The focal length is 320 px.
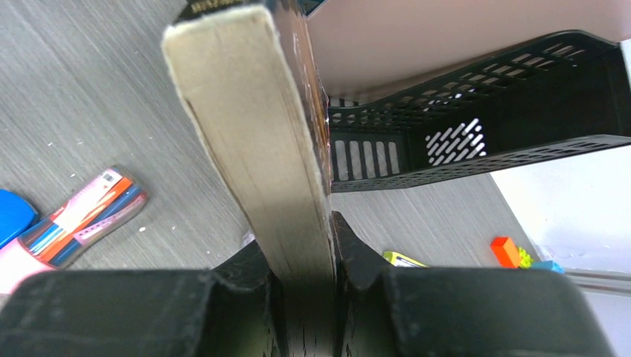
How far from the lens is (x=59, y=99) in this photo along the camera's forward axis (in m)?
0.310

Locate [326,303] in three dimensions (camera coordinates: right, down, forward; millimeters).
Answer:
(2, 33, 85)

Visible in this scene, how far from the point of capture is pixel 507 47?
270 mm

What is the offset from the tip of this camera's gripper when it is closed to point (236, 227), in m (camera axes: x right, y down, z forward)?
(-0.089, 0.038, 0.221)

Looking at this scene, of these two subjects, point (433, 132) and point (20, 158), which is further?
point (433, 132)

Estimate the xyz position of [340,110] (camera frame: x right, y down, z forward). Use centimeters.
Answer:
(2.6, -7.8, 36.4)

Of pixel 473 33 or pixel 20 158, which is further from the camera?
pixel 20 158

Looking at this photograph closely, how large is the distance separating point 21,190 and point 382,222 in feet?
1.338

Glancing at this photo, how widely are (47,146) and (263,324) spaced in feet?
1.111

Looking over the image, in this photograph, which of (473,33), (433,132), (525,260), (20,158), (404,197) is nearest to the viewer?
(473,33)

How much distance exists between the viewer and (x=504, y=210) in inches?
23.84

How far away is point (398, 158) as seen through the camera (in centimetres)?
49.6

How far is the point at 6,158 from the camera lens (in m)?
0.285

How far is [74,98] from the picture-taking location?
1.036ft

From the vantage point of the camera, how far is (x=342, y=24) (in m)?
0.262

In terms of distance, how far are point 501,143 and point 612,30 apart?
0.138 meters

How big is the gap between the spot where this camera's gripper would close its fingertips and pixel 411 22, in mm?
190

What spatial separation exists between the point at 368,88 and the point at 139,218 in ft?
0.998

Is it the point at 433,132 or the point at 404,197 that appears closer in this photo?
the point at 433,132

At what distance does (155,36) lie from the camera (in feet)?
1.186

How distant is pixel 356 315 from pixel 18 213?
33.1 cm

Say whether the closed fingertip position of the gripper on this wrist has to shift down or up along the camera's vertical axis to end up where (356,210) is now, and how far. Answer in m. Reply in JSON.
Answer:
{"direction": "down", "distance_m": 0.026}

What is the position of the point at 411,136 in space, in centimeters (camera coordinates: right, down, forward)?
(14.3, -6.6, 49.0)

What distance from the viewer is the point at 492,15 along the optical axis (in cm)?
23.2

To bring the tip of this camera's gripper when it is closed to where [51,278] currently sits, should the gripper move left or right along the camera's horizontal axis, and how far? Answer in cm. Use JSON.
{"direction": "left", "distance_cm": 2.5}

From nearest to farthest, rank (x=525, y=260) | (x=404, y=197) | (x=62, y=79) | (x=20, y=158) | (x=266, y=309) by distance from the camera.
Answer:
(x=266, y=309) < (x=20, y=158) < (x=62, y=79) < (x=404, y=197) < (x=525, y=260)

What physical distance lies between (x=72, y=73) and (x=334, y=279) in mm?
370
